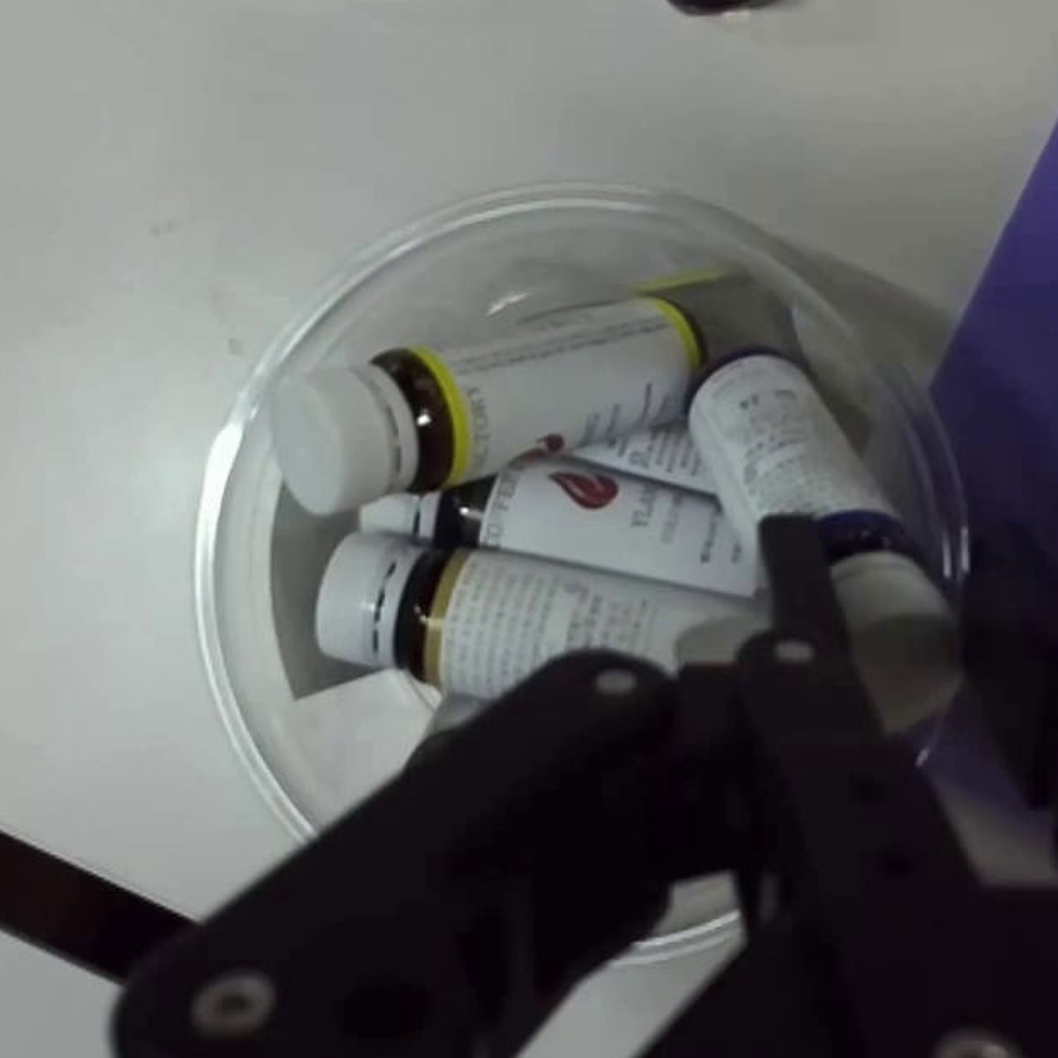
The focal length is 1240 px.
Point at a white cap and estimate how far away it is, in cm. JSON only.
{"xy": [341, 426], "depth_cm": 18.1}
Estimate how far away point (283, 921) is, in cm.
8.8
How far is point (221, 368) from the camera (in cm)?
26.5
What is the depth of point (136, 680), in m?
0.266
